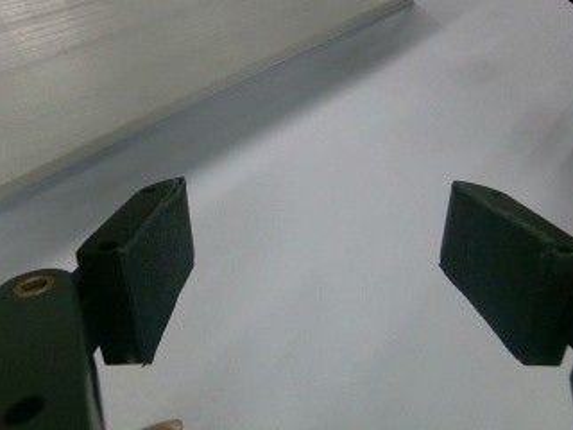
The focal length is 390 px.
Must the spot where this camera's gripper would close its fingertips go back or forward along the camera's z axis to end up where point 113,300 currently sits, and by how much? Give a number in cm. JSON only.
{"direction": "back", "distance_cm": 3.6}

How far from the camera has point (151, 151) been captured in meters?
0.24

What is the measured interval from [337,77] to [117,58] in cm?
15.6

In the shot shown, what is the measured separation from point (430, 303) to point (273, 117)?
158 mm

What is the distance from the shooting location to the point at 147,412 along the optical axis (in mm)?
174

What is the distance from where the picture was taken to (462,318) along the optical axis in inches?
9.06

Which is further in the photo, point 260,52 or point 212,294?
point 260,52

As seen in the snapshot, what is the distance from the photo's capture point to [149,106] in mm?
234

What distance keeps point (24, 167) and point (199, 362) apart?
0.439 ft

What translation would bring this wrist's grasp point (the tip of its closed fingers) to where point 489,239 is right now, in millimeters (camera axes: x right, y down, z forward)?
(40, 10, -20)

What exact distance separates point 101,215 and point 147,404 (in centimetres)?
9.9

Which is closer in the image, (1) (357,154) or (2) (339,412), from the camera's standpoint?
(2) (339,412)

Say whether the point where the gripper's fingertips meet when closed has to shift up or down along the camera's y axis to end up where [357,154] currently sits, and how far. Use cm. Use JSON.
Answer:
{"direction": "up", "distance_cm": 3.7}

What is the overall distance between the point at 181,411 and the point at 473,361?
0.16 meters

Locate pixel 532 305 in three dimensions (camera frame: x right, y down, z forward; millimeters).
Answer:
(49, 18, 76)

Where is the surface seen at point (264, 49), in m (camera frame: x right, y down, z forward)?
(-0.016, -0.118, 0.277)

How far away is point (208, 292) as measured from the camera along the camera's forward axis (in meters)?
0.20

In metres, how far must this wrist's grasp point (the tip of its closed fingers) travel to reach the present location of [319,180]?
0.15

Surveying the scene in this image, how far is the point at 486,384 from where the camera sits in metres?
0.21

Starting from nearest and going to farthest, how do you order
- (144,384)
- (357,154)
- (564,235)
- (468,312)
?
(564,235) → (144,384) → (468,312) → (357,154)

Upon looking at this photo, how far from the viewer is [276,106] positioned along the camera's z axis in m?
0.27

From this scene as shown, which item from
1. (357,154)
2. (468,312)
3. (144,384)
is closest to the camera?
(144,384)

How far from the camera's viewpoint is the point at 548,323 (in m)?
0.08

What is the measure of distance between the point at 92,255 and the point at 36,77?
0.21 meters

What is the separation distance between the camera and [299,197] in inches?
9.59

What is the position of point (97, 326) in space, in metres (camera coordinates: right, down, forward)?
(-0.036, 0.021, 0.073)

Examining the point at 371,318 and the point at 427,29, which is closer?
the point at 371,318
